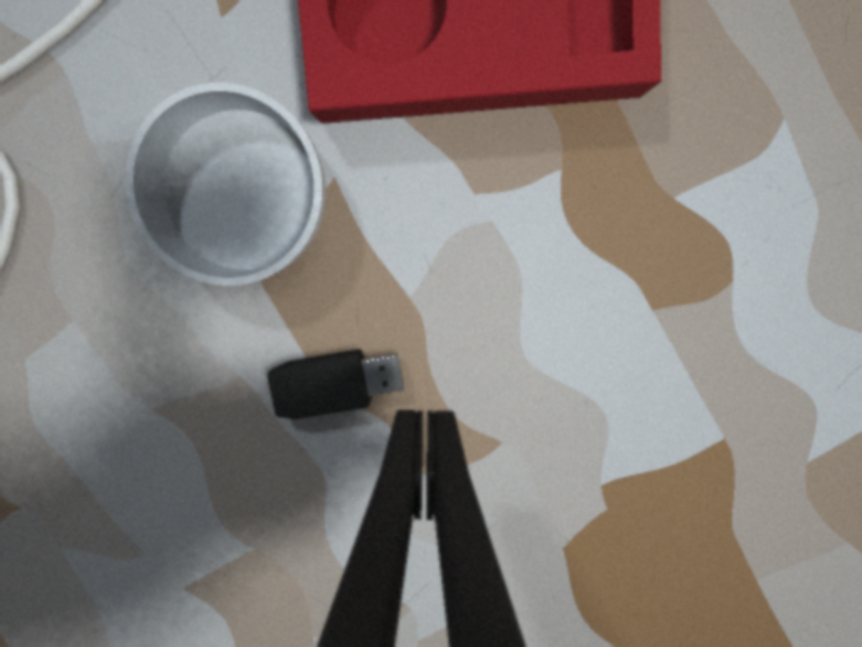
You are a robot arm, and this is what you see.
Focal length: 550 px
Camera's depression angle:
82 deg
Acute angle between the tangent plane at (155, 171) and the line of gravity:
10 deg
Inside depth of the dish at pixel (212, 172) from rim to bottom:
14 mm
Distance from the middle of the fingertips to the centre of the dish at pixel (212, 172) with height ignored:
85 mm
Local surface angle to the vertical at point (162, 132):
7 deg
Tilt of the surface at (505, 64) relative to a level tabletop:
0 deg
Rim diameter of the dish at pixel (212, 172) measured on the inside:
53 mm
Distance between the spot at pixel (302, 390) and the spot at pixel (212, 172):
74 mm
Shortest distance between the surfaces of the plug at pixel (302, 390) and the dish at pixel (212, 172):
28 mm
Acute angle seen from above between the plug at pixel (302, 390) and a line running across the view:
10 deg
